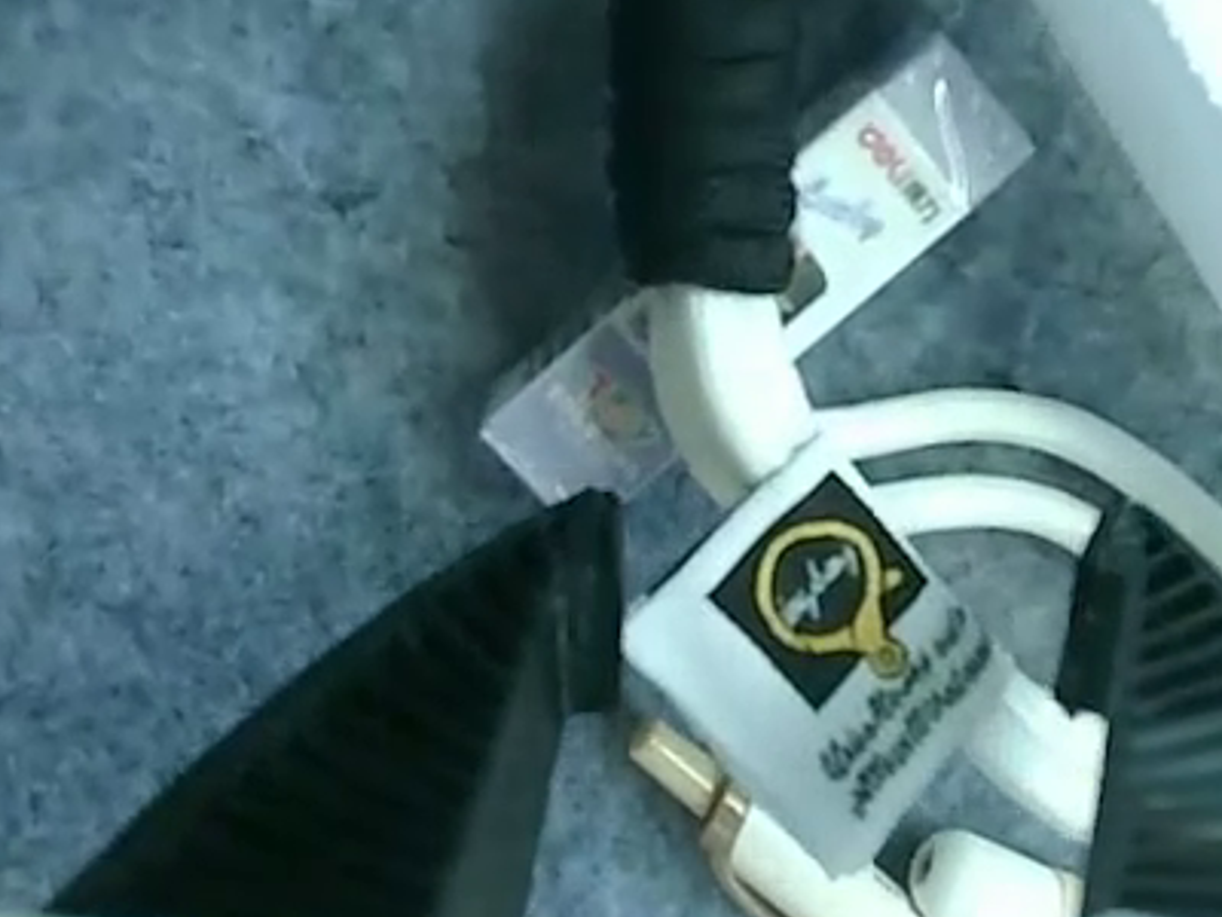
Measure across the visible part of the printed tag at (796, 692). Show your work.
True size ≈ 2.4 cm
Endpoints: (725, 762), (924, 568)
Apparent size = √((924 - 725)² + (762 - 568)²) = 278 px
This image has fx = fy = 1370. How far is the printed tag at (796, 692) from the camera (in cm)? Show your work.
Depth = focal length × true size / apparent size = 1370 × 2.4 / 278 = 11.8 cm
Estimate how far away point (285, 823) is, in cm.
8.7
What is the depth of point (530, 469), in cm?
13.9
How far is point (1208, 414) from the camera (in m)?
0.16
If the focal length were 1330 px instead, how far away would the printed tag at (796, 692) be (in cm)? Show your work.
Depth = focal length × true size / apparent size = 1330 × 2.4 / 278 = 11.5 cm
